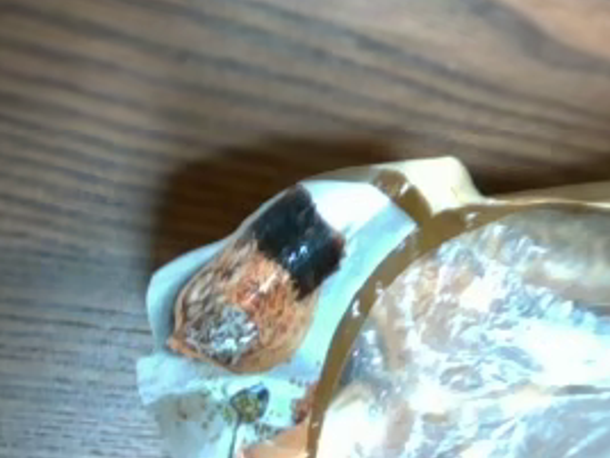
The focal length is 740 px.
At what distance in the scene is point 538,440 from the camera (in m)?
0.160

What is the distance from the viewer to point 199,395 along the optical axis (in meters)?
0.135

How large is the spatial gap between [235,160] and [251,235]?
0.074ft

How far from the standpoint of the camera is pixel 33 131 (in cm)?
14.1

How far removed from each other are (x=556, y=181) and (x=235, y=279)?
78 mm

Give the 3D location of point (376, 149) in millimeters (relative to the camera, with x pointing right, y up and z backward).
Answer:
(15, 16, -154)

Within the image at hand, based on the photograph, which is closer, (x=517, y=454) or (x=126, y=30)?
(x=126, y=30)

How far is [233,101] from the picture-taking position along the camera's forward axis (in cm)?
14.5

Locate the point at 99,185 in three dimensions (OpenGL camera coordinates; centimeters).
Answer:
(-4.0, 0.8, -14.7)

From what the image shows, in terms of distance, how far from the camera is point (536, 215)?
148mm

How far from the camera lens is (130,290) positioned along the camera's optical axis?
0.518 ft

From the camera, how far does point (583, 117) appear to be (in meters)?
0.158

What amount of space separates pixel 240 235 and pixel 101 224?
0.109ft

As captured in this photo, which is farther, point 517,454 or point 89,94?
point 517,454

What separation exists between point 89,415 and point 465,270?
0.091 meters

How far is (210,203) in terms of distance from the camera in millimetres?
153

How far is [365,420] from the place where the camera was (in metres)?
0.146

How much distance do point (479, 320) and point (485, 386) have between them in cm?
1.5

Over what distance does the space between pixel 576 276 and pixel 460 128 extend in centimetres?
3.9

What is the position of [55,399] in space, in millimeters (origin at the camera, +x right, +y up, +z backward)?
(-55, -38, -165)
